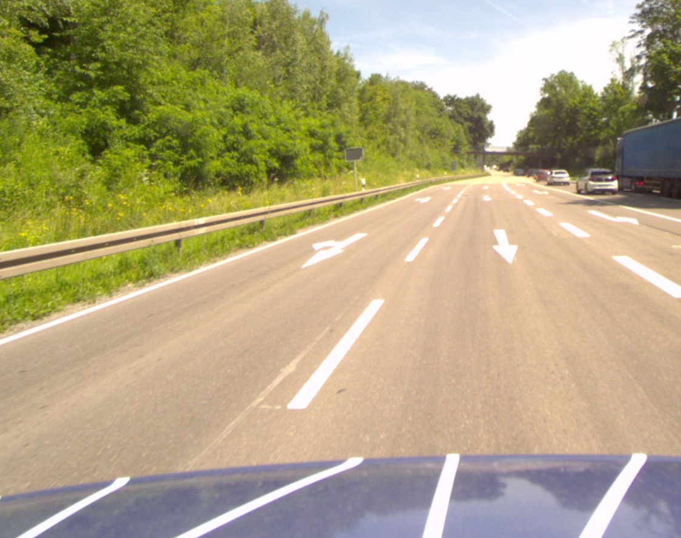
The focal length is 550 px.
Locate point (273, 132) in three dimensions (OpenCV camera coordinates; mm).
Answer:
(-2933, -6500, 26479)

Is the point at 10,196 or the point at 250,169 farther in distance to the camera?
the point at 250,169

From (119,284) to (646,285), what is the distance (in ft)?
26.1

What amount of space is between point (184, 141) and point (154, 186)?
1.97 meters

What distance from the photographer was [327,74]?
4571 centimetres

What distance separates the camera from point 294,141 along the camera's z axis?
27.6 metres

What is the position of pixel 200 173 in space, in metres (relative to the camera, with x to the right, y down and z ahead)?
(-4.77, -3.51, 20.80)

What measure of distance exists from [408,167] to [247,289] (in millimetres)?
64613

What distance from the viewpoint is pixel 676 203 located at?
21638 millimetres

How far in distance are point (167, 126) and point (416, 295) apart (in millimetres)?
15363

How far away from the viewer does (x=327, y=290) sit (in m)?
8.37

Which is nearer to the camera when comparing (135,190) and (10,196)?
(10,196)

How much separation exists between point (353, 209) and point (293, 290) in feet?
51.0

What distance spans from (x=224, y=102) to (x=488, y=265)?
729 inches

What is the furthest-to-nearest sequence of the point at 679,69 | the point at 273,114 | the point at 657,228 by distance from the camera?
1. the point at 679,69
2. the point at 273,114
3. the point at 657,228

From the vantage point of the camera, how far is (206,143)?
20.7 metres

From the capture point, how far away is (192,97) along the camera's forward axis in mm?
21992

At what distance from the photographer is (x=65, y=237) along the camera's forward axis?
1281 cm

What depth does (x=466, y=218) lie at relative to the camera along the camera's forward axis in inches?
753

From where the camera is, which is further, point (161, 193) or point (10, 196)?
point (161, 193)

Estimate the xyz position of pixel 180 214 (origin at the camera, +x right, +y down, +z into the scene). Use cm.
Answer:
(-413, -158, 1612)

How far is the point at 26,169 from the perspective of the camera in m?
15.7

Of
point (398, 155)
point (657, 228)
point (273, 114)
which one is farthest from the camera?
point (398, 155)
